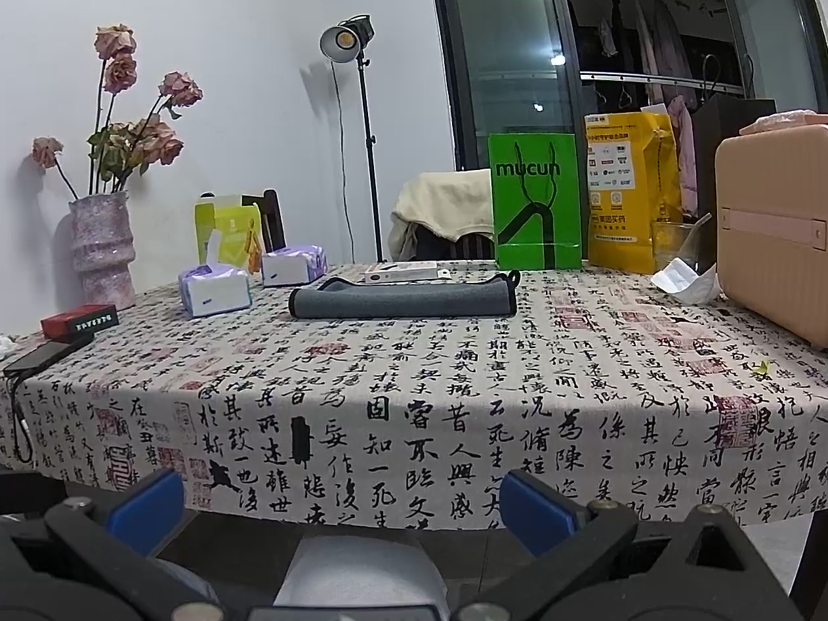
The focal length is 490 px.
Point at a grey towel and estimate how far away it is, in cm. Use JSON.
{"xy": [336, 300], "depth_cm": 62.8}
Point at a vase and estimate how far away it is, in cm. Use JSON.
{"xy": [103, 241], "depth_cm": 84.9}
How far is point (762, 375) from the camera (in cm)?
31.0
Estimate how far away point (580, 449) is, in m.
0.327
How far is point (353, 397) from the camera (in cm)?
38.0
